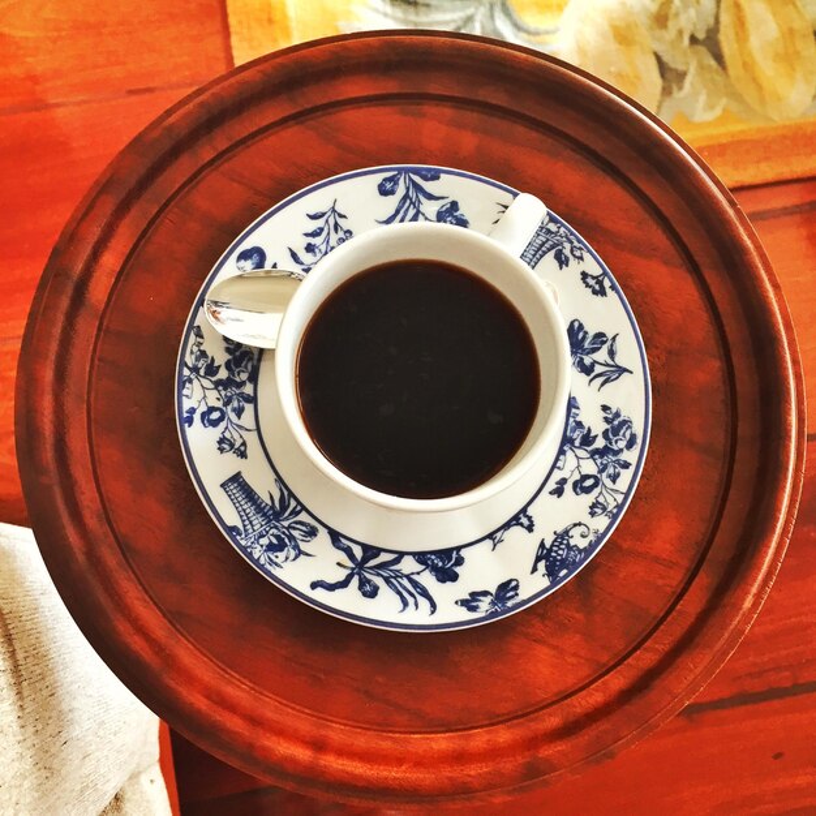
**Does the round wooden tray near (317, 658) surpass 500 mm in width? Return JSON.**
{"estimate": false}

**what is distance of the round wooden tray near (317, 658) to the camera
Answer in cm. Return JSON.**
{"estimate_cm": 39.8}

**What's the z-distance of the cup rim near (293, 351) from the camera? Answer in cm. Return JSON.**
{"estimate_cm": 37.7}

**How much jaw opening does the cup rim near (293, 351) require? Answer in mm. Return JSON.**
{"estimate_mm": 82}

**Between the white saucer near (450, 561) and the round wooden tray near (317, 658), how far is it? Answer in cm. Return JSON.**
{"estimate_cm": 5.3}

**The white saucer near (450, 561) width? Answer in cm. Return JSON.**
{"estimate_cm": 14.9}

